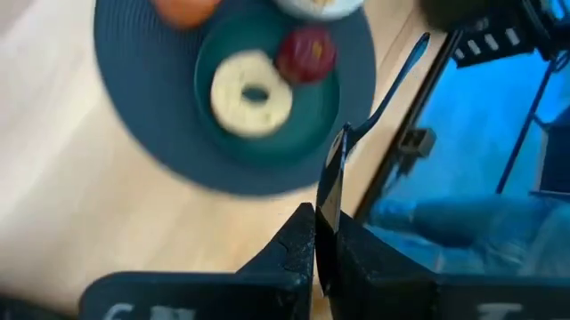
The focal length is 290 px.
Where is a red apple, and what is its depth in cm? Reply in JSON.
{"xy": [307, 50], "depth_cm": 32.0}
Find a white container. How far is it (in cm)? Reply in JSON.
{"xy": [325, 13], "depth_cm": 35.1}
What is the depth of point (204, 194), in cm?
36.6
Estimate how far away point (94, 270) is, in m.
0.318
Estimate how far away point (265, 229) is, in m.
0.408
